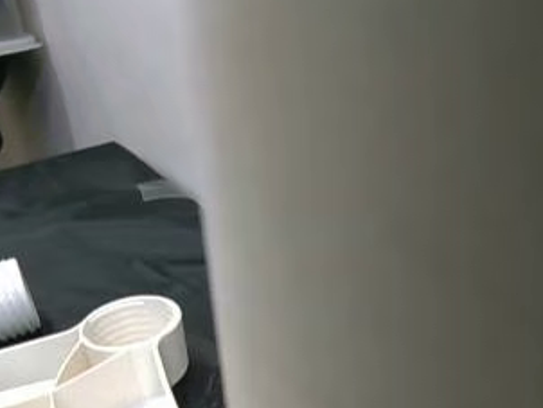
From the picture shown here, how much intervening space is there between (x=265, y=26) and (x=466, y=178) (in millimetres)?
16

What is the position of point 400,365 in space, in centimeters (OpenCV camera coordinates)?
(0.9, 1.1, 4.8)

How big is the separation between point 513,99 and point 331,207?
0.043 ft

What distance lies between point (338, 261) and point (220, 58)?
0.015 metres

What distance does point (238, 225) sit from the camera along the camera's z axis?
53mm

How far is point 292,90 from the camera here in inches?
1.82

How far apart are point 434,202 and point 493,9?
12mm

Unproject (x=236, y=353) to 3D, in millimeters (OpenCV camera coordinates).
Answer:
(-3, 12, 58)

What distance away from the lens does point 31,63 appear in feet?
2.944

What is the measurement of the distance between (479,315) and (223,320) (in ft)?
0.073

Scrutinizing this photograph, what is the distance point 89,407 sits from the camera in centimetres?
34.2

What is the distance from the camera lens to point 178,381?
369mm

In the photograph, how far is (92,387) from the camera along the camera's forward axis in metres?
0.348

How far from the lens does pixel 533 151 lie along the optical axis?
4.1 centimetres

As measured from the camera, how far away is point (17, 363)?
37.7 cm

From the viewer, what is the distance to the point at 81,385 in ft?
1.137

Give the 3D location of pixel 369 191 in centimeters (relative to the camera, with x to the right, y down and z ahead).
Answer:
(0.6, -0.1, 4.5)
